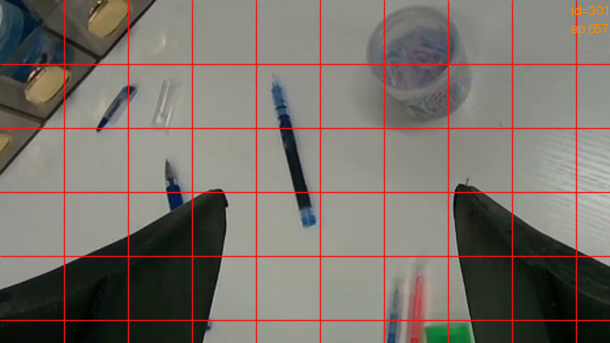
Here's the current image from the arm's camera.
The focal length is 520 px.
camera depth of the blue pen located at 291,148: 0.381 m
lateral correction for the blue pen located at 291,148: left 0.042 m
